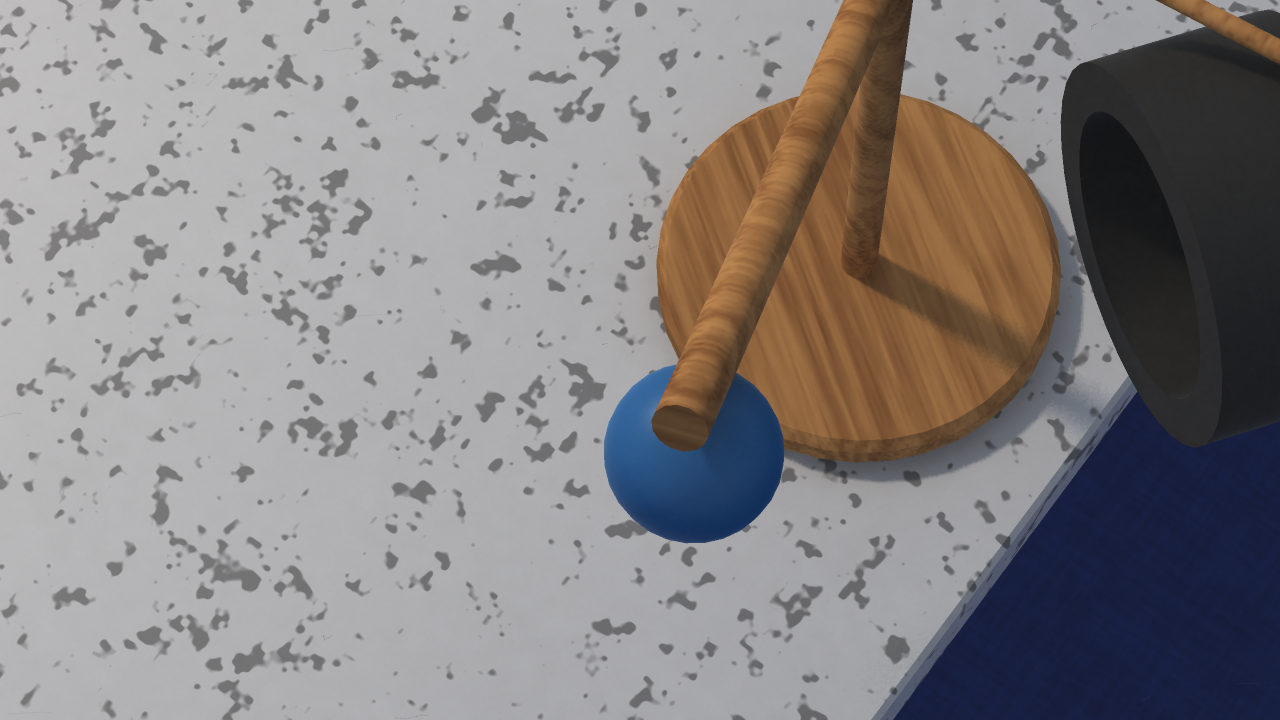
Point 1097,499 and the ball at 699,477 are 990mm apart.
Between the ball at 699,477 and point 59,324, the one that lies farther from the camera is point 59,324.
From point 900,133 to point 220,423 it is 243mm.
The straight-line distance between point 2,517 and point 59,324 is 69mm.
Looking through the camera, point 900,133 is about 948mm away.
